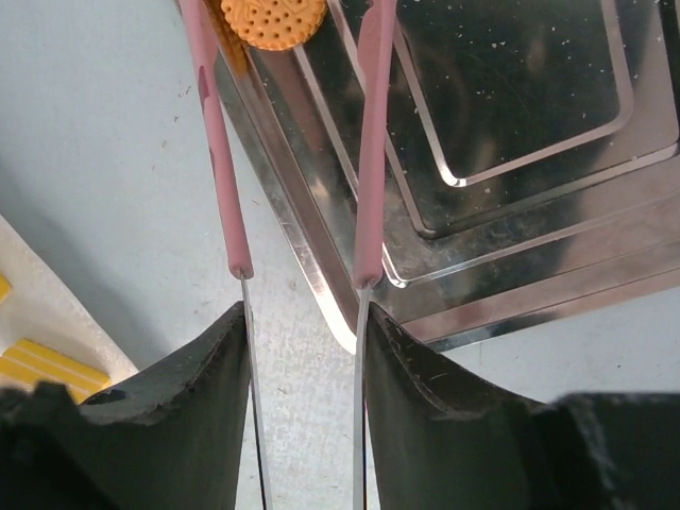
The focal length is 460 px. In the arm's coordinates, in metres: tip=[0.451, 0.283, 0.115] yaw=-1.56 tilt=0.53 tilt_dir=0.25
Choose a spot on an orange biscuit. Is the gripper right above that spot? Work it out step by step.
Orange biscuit: at (275, 23)
Spot straight below the gripper: (333, 218)
Offset right in the image ≈ -0.026 m
Offset up in the image ≈ 0.094 m
Image right, in the arm's axes = (cos(yaw), sin(yaw)) = (cos(-1.56), sin(-1.56)) = (0.011, -1.000)
Image up, in the arm's axes = (-sin(yaw), cos(yaw)) = (1.000, 0.011)
Move = offset right × image right + offset up × image up = -0.026 × (0.011, -1.000) + 0.094 × (1.000, 0.011) = (0.094, 0.027) m
Goal = tip + move = (0.451, 0.283) + (0.094, 0.027) = (0.545, 0.310) m
Length of the move = √(0.094² + 0.027²) = 0.098 m
Lined up (within 0.02 m)? 0.098 ≥ 0.02, so no
